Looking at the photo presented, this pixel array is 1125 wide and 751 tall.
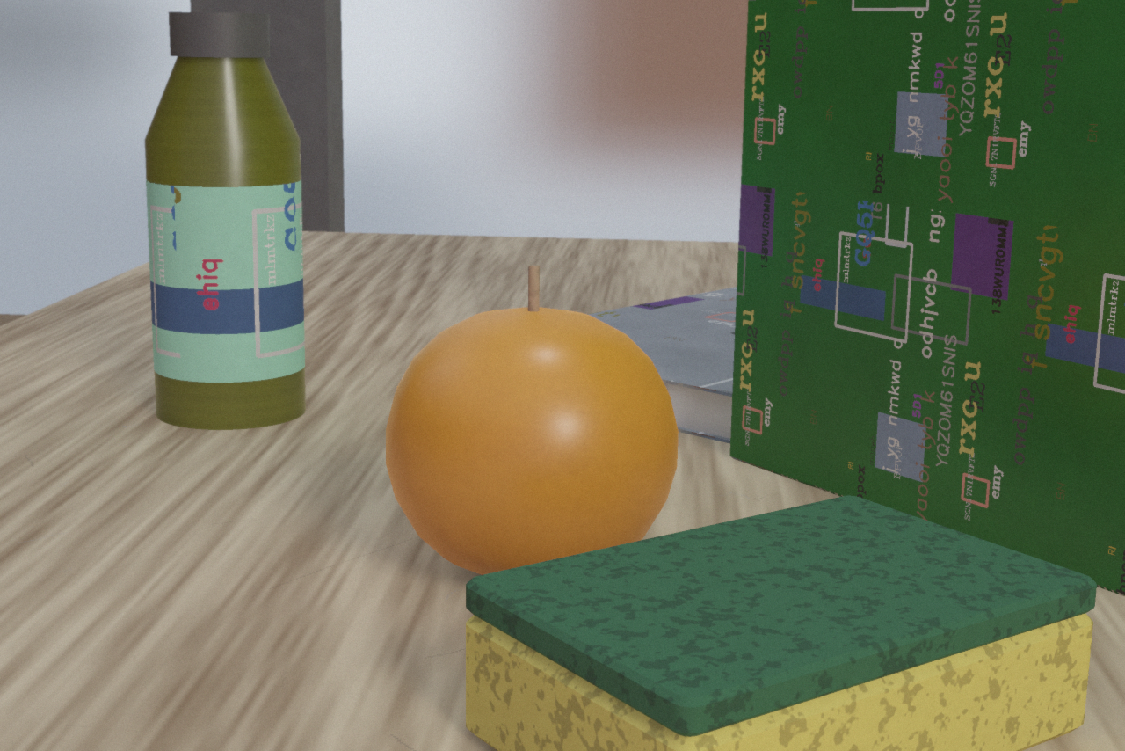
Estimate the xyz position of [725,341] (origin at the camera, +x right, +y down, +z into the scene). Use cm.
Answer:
(5.7, -1.2, 54.7)

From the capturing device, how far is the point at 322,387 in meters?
0.54

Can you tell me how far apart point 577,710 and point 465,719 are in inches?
1.73

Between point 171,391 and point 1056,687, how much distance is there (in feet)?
0.98

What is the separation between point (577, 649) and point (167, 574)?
144mm

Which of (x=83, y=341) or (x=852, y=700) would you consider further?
(x=83, y=341)

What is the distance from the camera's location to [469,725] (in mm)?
272

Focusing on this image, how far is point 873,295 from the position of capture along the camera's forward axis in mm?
400

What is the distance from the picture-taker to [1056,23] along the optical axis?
345 mm

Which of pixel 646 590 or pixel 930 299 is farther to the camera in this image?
pixel 930 299

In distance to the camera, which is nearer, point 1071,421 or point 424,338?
point 1071,421

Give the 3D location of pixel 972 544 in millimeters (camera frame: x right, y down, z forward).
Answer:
(77, 32, 291)

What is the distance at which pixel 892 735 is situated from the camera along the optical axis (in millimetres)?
247

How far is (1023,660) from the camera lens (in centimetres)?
26.4

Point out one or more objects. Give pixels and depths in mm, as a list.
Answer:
- bottle (225, 232): 466 mm

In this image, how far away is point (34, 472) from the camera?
430 mm

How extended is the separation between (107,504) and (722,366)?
203mm

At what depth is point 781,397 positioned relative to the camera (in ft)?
1.42
